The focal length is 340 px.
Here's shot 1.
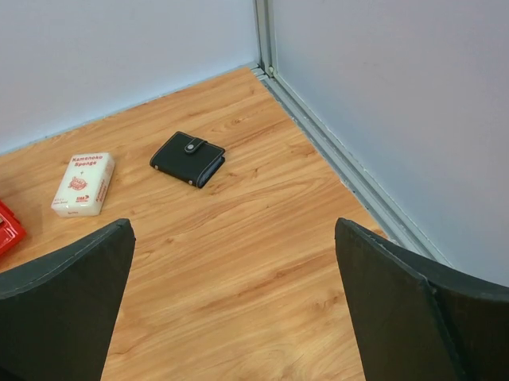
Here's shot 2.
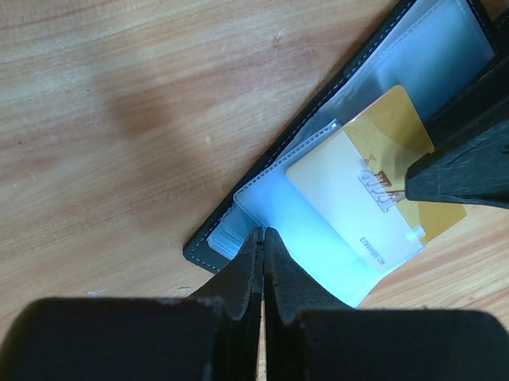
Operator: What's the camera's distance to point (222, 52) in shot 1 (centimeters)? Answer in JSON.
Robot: {"result_cm": 69.3}
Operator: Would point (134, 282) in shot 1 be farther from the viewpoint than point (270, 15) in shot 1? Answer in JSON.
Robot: {"result": false}
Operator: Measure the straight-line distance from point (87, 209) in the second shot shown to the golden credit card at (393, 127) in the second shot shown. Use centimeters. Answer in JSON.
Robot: {"result_cm": 12.1}
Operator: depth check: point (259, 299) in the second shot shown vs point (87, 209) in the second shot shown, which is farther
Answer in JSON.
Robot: {"result": "point (87, 209) in the second shot shown"}
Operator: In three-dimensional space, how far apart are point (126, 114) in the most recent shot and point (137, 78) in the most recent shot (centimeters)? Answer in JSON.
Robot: {"result_cm": 1.3}
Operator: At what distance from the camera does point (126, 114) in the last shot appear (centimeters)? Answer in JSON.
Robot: {"result_cm": 12.1}
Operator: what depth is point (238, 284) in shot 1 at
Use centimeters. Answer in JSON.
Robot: {"result_cm": 42.2}
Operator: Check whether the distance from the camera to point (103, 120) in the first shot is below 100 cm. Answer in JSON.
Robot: {"result": true}
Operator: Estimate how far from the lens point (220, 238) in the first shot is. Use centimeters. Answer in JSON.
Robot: {"result_cm": 46.5}
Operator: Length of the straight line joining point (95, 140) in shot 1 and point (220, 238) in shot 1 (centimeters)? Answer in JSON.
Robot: {"result_cm": 33.3}
